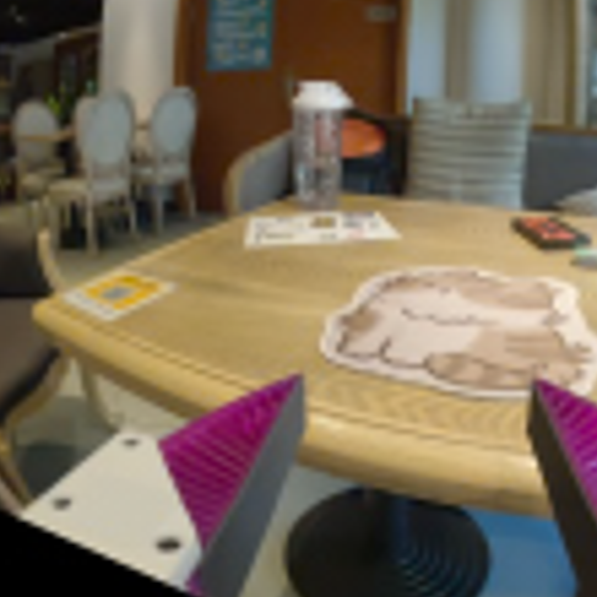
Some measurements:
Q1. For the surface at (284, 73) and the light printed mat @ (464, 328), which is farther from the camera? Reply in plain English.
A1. The more distant is the surface at (284, 73).

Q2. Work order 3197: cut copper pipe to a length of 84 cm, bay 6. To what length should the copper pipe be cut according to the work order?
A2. The copper pipe should be cut to 84 cm.

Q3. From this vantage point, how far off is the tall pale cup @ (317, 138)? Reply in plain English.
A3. I'd say 0.770 metres.

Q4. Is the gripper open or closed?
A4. The gripper is open, with its two fingers spread wide apart.

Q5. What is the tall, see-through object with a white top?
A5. It is a clear bottle or tumbler with a white lid.

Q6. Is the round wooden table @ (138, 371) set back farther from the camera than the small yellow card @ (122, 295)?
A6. no

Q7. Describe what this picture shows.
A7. A gripper with purple-lined fingers faces a wooden table holding a clear bottle, some printed cards and a brown-and-cream flat mat, with chairs and a cushioned seat in the background.

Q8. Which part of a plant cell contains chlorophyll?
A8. Chlorophyll is found in the chloroplasts.

